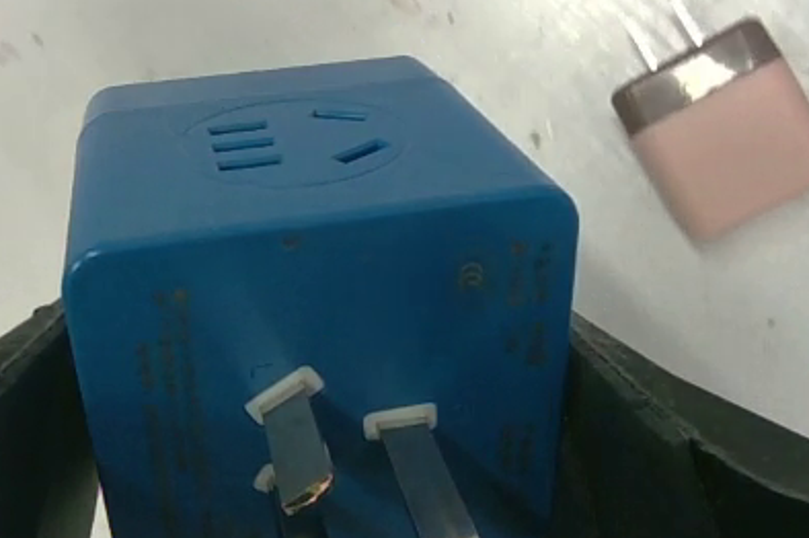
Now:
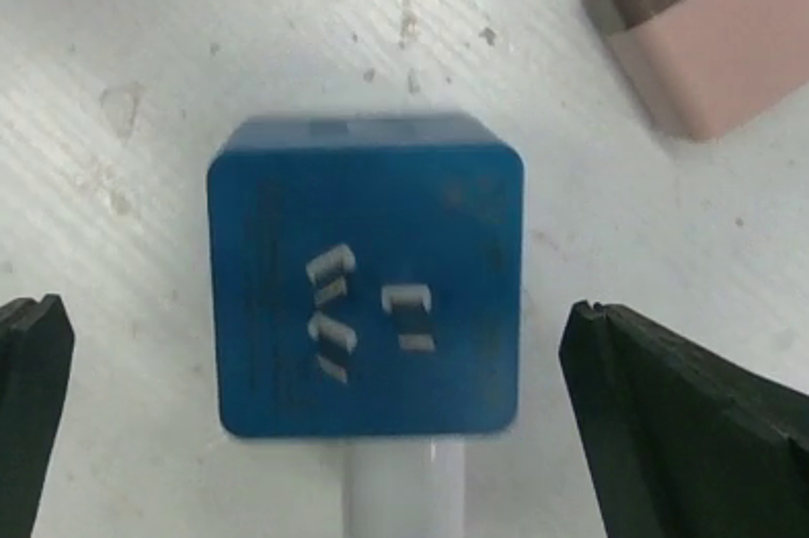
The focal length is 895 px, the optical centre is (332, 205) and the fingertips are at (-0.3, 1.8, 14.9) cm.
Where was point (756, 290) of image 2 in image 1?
[790, 393]
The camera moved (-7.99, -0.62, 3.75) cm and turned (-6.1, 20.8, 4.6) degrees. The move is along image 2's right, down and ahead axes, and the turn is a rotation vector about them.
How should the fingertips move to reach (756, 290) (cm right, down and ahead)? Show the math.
Match in image 1: (790, 393)
Lens distortion: small
Corrected for the turn = (790, 393) rotated by (6.1, -20.8, -4.6) degrees = (435, 259)
Shift in x = 435 - 756 = -321 px
Pixels from centre = 435 - 332 = 103 px
Depth = (focal length * move right - pixels from centre * move ahead) / shift = (895 * (-7.99) - 103 * 3.75) / (-321) = (-7151.05 - 386.25) / (-321) = -7537.3 / (-321) = 23.5 cm
Right of the camera = (x - centre x) * depth / focal length = (756 - 332) * 23.5 / 895 = 11.1 cm
Down from the camera = (y - centre y) * depth / focal length = (290 - 205) * 23.5 / 895 = 2.2 cm
Offset = (right, down, depth) - fingertips = (11.1, 2.2, 23.5) - (-0.3, 1.8, 14.9) = (11.4, 0.4, 8.6) cm
If I closed now, would that point be between the fingertips? no
